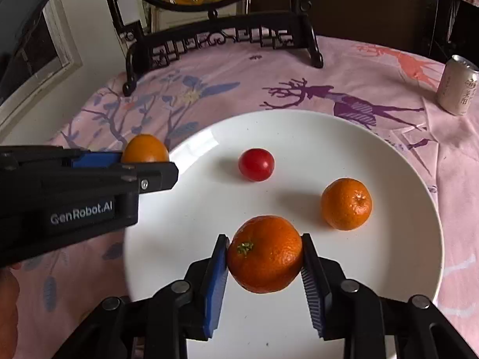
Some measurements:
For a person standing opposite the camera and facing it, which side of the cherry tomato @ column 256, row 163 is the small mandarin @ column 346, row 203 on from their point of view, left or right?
Left.
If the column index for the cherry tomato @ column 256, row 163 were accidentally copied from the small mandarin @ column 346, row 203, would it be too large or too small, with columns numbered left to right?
Too large.
